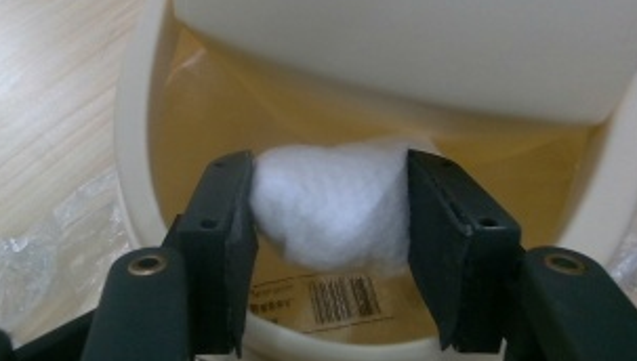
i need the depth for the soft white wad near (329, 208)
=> Roughly 9.5 cm.
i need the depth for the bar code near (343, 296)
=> Roughly 24.6 cm.
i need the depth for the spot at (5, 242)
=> Roughly 23.4 cm.
